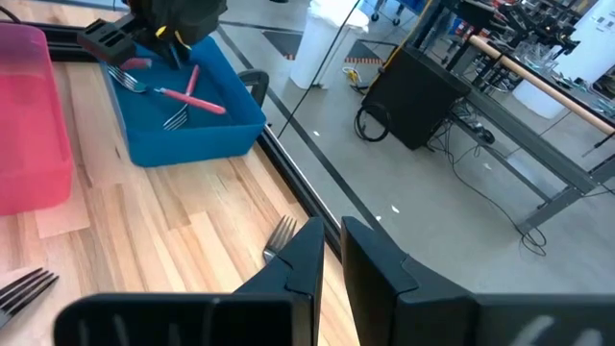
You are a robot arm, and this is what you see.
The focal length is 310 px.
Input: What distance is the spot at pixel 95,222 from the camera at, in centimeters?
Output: 32.9 centimeters
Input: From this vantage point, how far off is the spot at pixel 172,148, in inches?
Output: 15.5 inches
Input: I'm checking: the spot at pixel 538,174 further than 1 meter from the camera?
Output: yes
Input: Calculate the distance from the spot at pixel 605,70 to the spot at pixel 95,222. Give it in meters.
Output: 5.264 meters
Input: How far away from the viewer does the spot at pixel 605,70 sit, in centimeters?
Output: 369.6 centimeters
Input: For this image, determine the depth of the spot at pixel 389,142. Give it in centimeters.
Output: 239.1 centimeters
